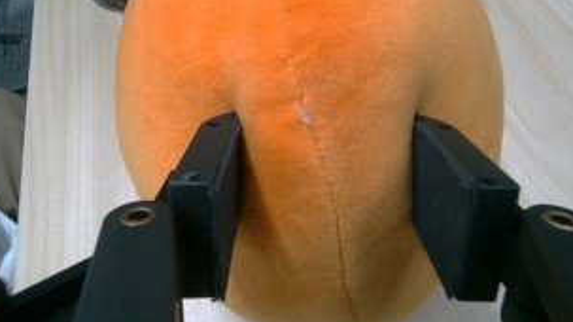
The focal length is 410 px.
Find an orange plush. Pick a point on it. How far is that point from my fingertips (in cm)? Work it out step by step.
Where the fingertips would meet: at (316, 139), depth ≈ 11.2 cm
Orange plush: at (309, 12), depth ≈ 8.7 cm
Ahead = object depth - fingertip depth = 8.7 - 11.2 = -2.5 cm
Right of the fingertips ≈ -0.3 cm
Down from the fingertips ≈ -2.8 cm
Distance = √(ahead² + right² + down²) = √((-2.5)² + (-0.3)² + (-2.8)²) = 3.8 cm
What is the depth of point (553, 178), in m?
0.174
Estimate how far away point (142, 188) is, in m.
0.109
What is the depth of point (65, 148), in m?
0.196
